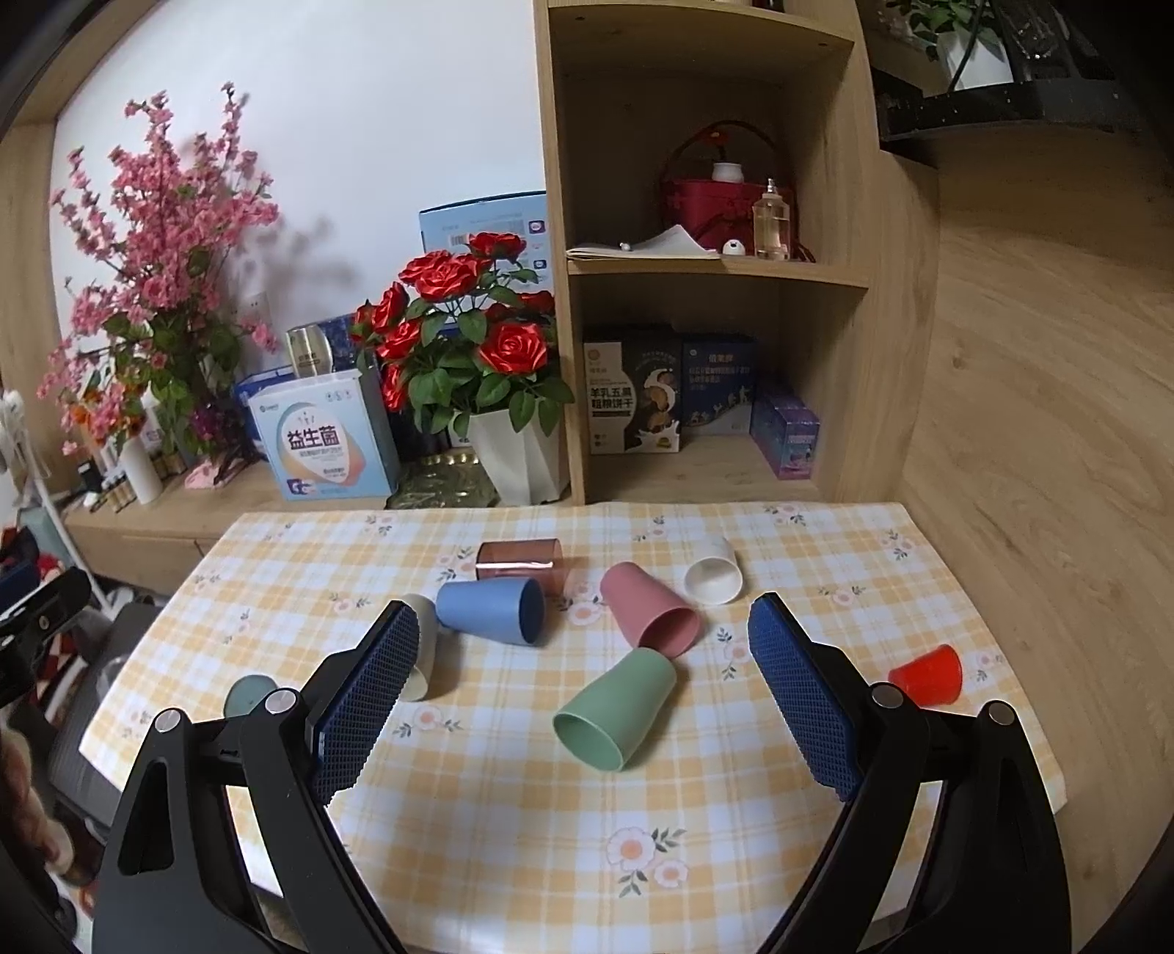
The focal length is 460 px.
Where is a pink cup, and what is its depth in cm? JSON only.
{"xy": [654, 617], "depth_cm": 40.7}
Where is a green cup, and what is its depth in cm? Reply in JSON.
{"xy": [605, 723], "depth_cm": 31.4}
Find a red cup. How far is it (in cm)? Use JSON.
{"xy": [931, 680], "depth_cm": 31.2}
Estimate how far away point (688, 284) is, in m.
0.831
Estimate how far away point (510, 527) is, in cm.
66.2
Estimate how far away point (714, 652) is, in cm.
44.3
